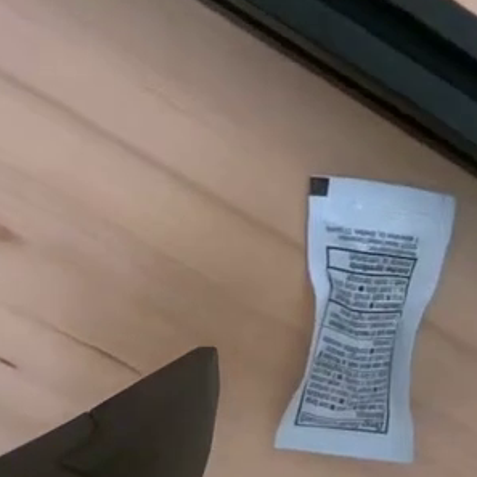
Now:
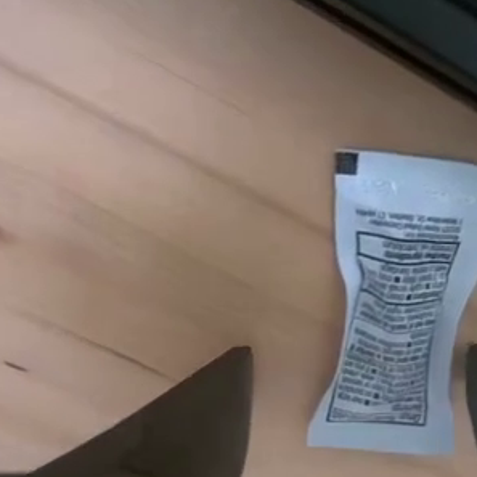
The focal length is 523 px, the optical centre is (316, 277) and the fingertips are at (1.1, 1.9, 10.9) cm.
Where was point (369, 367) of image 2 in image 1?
[335, 372]
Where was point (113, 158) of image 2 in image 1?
[112, 171]
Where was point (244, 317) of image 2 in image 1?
[225, 323]
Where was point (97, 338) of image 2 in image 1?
[85, 337]
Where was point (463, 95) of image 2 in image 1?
[418, 133]
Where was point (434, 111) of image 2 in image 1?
[394, 146]
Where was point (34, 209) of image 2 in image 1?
[42, 215]
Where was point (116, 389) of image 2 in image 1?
[97, 387]
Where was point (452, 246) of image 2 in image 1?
[409, 261]
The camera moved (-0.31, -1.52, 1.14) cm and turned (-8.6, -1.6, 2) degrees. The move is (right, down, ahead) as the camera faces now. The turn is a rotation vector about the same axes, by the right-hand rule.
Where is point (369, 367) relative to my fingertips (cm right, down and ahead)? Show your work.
Match in image 1: (335, 372)
Lens distortion: small
Without the rotation = (335, 372) rotated by (8.6, 1.6, -2) degrees = (351, 292)
Disparity in y = 292 - 367 = -75 px
Pixels from centre = 292 - 277 = 15 px
Depth = (focal length × move down - pixels from centre × move ahead) / disparity = (523 × (-1.52) - 15 × 1.14) / (-75) = (-794.96 - 17.1) / (-75) = -812.06 / (-75) = 10.8 cm
Right of the camera = (x - centre x) × depth / focal length = (369 - 316) × 10.8 / 523 = 1.1 cm
Down from the camera = (y - centre y) × depth / focal length = (367 - 277) × 10.8 / 523 = 1.9 cm
From the fingertips = (right, down, depth) - fingertips = (1.1, 1.9, 10.8) - (1.1, 1.9, 10.9) = (0.0, 0.0, -0.1) cm
Between the fingers? yes
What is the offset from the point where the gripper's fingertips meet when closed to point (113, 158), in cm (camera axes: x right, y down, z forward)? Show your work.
Match in image 1: (112, 171)
Lens distortion: small
Without the rotation = (112, 171) rotated by (8.6, 1.6, -2) degrees = (115, 95)
Disparity in y = 95 - 158 = -63 px
Pixels from centre = 95 - 277 = -182 px
Depth = (focal length × move down - pixels from centre × move ahead) / disparity = (523 × (-1.52) - (-182) × 1.14) / (-63) = (-794.96 - (-207.48)) / (-63) = -587.48 / (-63) = 9.3 cm
Right of the camera = (x - centre x) × depth / focal length = (113 - 316) × 9.3 / 523 = -3.6 cm
Down from the camera = (y - centre y) × depth / focal length = (158 - 277) × 9.3 / 523 = -2.1 cm
From the fingertips = (right, down, depth) - fingertips = (-3.6, -2.1, 9.3) - (1.1, 1.9, 10.9) = (-4.7, -4.0, -1.6) cm
Between the fingers? no
